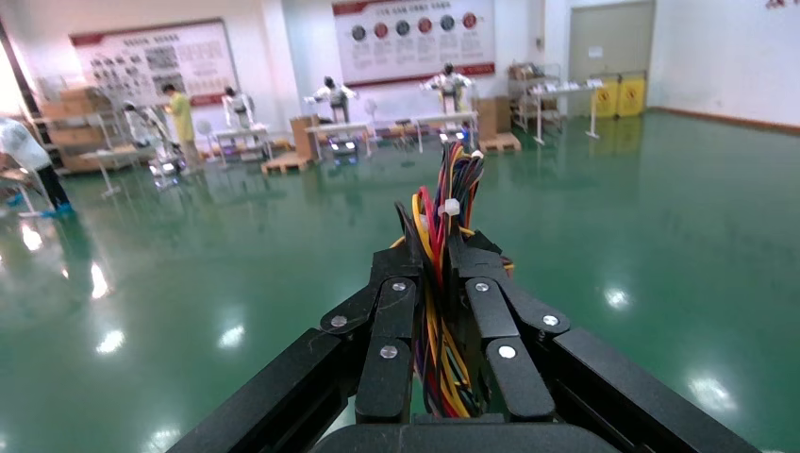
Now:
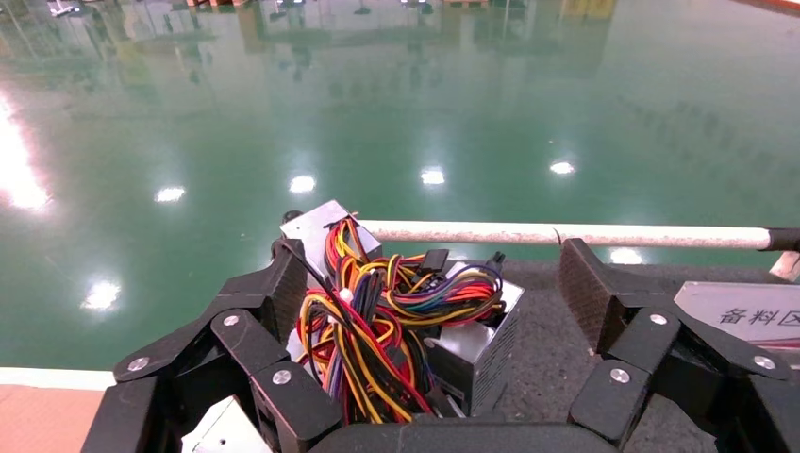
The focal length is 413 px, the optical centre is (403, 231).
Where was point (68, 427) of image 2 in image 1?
out of view
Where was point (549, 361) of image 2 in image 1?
out of view
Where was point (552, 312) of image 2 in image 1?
out of view
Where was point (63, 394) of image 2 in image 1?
out of view
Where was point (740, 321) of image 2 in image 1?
out of view
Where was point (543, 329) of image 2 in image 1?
out of view
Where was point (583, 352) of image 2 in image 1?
out of view
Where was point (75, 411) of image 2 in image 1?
out of view
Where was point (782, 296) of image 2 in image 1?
out of view
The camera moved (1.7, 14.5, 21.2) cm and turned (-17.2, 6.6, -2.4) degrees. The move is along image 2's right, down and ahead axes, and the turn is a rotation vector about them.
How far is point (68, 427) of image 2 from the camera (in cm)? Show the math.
In image 1: out of view, so can't triangulate
Depth by eye ≈ 36.3 cm
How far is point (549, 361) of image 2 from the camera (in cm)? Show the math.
In image 1: out of view, so can't triangulate
Depth by eye ≈ 45.0 cm
